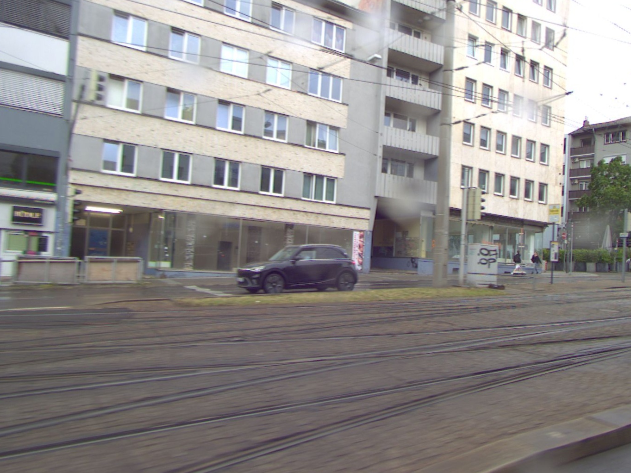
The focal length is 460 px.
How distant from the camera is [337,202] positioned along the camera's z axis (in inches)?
1002

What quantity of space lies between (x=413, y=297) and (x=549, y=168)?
27.1 m

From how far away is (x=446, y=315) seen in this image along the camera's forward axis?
9.02 meters

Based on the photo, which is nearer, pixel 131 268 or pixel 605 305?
pixel 605 305

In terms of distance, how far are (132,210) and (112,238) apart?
719 cm

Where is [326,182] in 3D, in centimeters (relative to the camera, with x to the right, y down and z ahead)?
(59, -292, 2549)

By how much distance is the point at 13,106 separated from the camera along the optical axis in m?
18.4

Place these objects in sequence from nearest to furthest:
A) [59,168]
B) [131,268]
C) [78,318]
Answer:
[78,318] < [131,268] < [59,168]

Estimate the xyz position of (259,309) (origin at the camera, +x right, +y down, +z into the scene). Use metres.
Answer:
(-1.16, 1.46, 9.47)

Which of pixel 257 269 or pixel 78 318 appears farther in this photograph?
pixel 257 269

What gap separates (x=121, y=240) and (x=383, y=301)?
63.0ft

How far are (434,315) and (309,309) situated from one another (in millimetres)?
2527

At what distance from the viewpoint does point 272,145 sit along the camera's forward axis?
2361 cm

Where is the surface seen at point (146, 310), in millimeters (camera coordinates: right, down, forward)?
(-3401, 1433, 9260)

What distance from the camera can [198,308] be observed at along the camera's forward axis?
9.49 metres

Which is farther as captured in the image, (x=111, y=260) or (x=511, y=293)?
(x=111, y=260)

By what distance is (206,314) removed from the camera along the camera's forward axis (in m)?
8.82

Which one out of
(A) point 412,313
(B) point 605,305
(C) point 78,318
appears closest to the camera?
(C) point 78,318

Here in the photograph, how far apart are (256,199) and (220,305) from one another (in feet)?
44.8

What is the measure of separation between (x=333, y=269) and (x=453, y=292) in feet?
13.5

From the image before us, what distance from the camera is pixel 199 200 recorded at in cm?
2186

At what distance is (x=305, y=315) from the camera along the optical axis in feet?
28.3

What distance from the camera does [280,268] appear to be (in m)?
14.5
